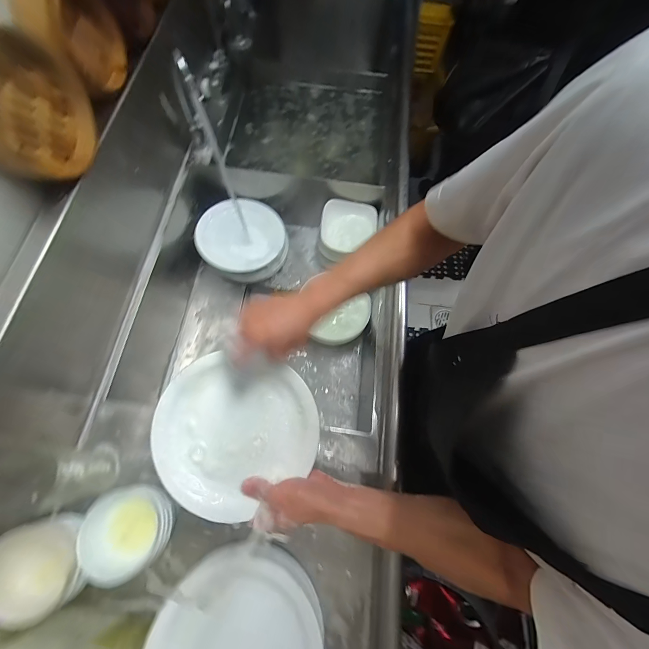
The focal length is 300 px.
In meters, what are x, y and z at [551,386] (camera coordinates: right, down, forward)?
(0.150, 0.041, 0.200)

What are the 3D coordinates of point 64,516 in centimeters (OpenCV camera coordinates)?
(-39.5, 29.1, 46.2)

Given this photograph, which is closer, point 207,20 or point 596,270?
point 596,270

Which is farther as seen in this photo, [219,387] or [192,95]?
[192,95]

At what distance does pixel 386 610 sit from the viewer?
0.48 m

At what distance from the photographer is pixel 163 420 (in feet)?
1.41

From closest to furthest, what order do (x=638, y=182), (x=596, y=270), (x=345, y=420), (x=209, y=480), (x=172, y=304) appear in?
(x=638, y=182) → (x=596, y=270) → (x=209, y=480) → (x=345, y=420) → (x=172, y=304)

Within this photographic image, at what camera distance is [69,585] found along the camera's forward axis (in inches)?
16.45

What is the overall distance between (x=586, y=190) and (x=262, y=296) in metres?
0.79

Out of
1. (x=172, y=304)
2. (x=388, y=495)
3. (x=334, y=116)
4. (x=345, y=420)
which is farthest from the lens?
(x=334, y=116)

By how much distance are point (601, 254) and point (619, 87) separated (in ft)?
0.26

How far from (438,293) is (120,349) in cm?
136.6

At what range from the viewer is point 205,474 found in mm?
432

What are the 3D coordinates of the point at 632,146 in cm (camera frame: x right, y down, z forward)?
(14.6, -8.4, 14.4)

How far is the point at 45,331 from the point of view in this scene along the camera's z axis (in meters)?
0.56

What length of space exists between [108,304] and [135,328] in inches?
5.29

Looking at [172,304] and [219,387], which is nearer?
[219,387]

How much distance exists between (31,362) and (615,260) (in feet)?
2.54

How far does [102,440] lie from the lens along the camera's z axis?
1.788 feet

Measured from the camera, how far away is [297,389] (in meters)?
0.44

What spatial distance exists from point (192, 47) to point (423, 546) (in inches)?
48.89

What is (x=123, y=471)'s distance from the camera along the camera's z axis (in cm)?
53.0

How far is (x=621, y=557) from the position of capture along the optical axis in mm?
173
